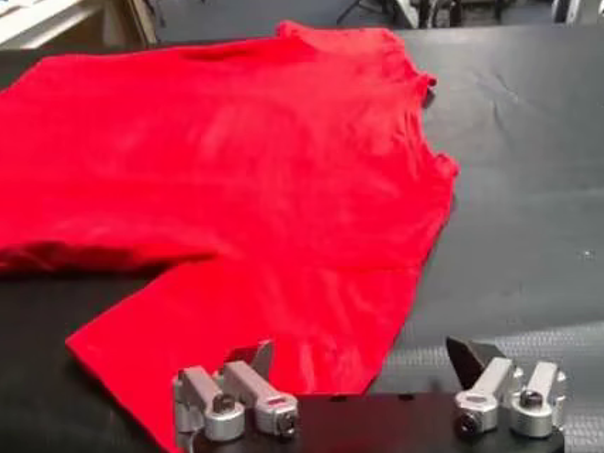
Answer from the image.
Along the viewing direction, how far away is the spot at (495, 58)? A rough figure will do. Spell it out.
fifty-three centimetres

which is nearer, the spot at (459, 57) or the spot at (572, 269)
the spot at (572, 269)

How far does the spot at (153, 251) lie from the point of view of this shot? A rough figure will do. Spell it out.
thirty-two centimetres

